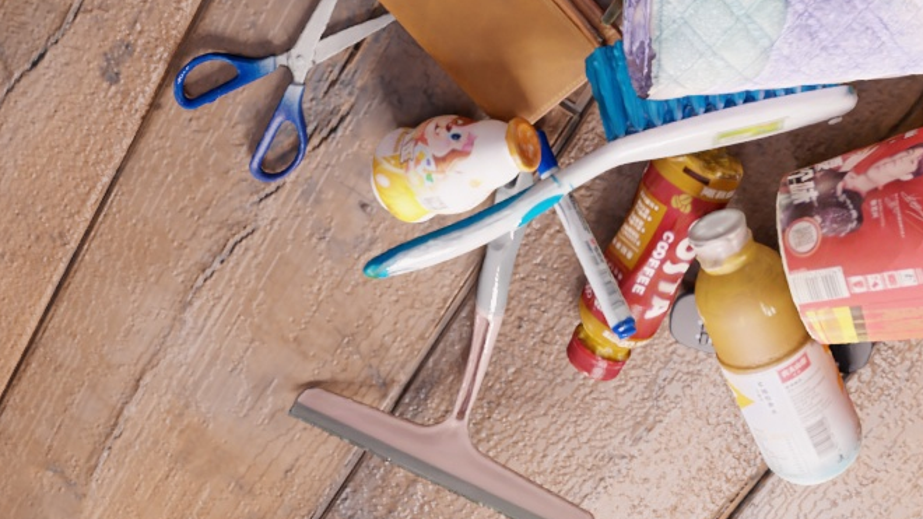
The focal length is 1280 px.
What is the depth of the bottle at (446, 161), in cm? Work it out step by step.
Opposite edges: (371, 182), (540, 144)
Real size parallel to the image plane ≈ 11.1 cm
Apparent size = √((540 − 371)² + (182 − 144)²) = 173 px
Distance from the camera = focal length × real size / apparent size = 1280 × 11.1 / 173 = 82.1 cm
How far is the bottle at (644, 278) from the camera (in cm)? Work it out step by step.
Opposite edges: (715, 149), (590, 377)
Real size parallel to the image plane ≈ 17.0 cm
Apparent size = √((715 − 590)² + (377 − 149)²) = 260 px
Distance from the camera = focal length × real size / apparent size = 1280 × 17.0 / 260 = 83.7 cm
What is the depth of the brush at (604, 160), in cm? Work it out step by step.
Opposite edges: (361, 269), (853, 89)
Real size parallel to the image plane ≈ 31.2 cm
Apparent size = √((853 − 361)² + (269 − 89)²) = 524 px
Distance from the camera = focal length × real size / apparent size = 1280 × 31.2 / 524 = 76.2 cm
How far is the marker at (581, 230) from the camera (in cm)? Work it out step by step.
Opposite edges: (537, 133), (632, 336)
Real size parallel to the image plane ≈ 14.4 cm
Apparent size = √((632 − 537)² + (336 − 133)²) = 224 px
Distance from the camera = focal length × real size / apparent size = 1280 × 14.4 / 224 = 82.3 cm
